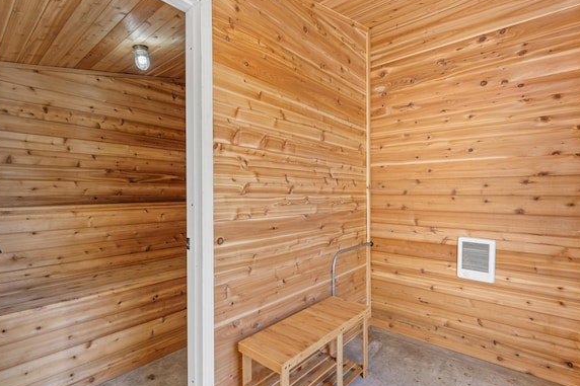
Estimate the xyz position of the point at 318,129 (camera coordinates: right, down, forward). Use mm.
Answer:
(204, -453, 2122)

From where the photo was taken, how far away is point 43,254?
216cm

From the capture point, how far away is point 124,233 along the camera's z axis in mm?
2564

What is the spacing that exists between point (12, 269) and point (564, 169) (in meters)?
3.72

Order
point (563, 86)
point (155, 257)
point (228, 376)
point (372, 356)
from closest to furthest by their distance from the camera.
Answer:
point (228, 376) < point (563, 86) < point (372, 356) < point (155, 257)

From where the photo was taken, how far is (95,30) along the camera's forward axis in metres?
1.91

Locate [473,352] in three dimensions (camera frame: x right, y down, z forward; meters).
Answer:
(1.35, 1.18, 2.23)

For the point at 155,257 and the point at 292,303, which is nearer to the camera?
the point at 292,303

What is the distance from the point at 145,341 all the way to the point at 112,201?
1.27 m

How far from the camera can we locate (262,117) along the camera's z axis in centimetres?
171

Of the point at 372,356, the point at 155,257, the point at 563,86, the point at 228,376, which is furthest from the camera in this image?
the point at 155,257

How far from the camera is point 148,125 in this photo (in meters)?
2.88

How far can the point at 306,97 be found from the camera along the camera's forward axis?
6.62ft

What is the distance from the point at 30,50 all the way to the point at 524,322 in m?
3.86

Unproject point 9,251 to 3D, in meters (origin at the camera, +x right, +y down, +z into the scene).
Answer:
(-1.95, 0.41, 2.04)

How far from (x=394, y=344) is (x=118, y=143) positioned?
9.64ft

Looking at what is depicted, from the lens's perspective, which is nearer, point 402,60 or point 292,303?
point 292,303

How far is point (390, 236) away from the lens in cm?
260

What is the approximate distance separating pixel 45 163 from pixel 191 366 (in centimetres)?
200

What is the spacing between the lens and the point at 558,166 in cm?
192

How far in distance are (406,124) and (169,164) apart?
2.28 metres

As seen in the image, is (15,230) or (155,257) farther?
(155,257)

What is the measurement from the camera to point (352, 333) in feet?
8.07
